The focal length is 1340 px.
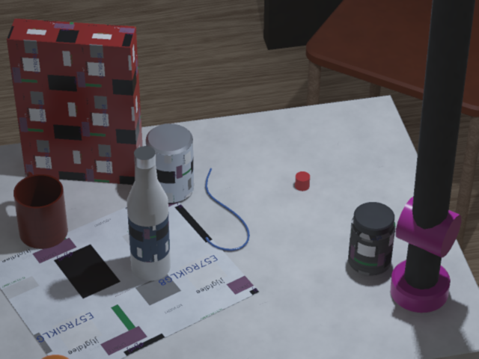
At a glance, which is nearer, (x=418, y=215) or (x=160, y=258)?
(x=418, y=215)

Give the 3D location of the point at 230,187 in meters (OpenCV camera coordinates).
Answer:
(-0.015, 0.013, 2.179)

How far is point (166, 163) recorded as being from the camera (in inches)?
82.15

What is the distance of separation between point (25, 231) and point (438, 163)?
25.85 inches

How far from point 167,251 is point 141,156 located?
0.187 meters

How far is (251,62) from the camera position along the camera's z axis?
3639 mm

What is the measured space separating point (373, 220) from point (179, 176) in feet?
1.067

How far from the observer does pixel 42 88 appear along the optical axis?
206.2 centimetres

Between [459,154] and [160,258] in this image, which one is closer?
[160,258]

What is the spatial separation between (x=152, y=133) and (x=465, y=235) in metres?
1.264

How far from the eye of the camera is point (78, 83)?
2047mm

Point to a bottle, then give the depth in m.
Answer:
(148, 220), 1.938 m

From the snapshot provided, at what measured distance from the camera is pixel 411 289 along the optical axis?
1969 mm

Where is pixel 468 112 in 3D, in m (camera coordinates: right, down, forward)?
(0.476, -0.140, 2.800)

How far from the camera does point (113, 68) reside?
2.021 metres

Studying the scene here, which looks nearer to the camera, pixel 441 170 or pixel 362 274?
pixel 441 170

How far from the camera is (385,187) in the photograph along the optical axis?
2182mm

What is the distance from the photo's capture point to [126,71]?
2.022 meters
